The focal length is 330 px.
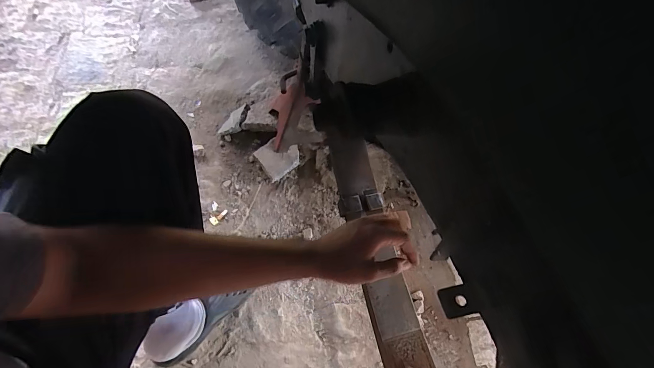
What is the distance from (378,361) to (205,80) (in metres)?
0.92

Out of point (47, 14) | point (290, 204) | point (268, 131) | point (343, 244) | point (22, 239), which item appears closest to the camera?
point (22, 239)

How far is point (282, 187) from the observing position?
2.859 ft

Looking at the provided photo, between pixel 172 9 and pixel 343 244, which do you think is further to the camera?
pixel 172 9

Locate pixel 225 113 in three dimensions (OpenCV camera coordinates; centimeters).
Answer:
(-30.4, -21.1, 98.9)

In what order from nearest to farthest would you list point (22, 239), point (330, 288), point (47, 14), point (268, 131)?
point (22, 239), point (330, 288), point (268, 131), point (47, 14)

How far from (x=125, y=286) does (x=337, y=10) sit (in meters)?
0.58

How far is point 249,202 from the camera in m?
0.84

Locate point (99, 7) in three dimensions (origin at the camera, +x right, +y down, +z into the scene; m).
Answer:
(-0.779, -0.602, 1.133)

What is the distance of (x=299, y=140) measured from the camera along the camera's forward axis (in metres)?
0.89

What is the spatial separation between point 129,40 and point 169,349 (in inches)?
38.41

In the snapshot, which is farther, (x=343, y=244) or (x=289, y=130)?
(x=289, y=130)

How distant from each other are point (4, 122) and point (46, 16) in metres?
0.45

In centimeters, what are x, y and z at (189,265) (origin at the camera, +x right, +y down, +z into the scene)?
(-14.6, 8.7, 35.4)

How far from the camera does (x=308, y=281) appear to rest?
74.5 cm

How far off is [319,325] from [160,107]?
1.716 ft

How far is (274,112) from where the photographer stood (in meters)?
0.91

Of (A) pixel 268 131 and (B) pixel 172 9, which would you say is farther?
(B) pixel 172 9

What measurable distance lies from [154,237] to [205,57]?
933 millimetres

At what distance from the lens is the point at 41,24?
1067 millimetres

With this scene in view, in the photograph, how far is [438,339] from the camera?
0.71 m

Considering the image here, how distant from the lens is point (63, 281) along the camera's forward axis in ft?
0.96

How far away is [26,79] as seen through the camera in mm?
961
